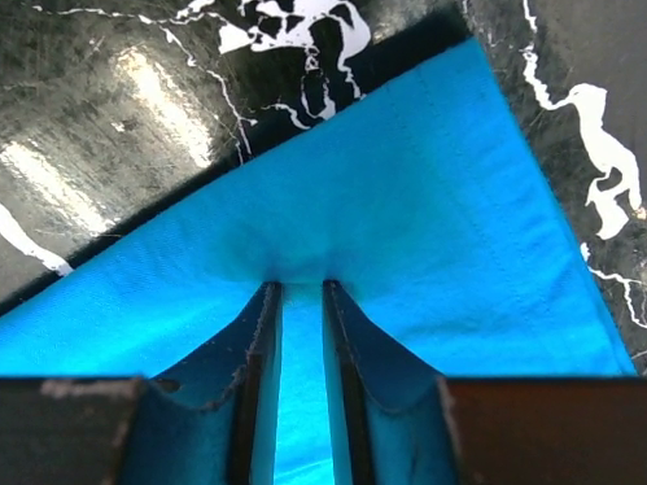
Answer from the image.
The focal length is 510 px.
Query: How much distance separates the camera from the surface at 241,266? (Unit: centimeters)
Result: The camera is 14.1 cm from the surface at 241,266.
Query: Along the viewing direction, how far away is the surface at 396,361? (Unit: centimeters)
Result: Somewhere near 8.7 cm.
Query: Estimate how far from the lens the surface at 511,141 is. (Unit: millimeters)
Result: That's 119 mm.
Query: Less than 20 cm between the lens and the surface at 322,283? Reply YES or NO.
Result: YES
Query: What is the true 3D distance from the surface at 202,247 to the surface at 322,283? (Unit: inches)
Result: Approximately 1.4 in.
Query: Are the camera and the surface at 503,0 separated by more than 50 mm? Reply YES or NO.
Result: YES
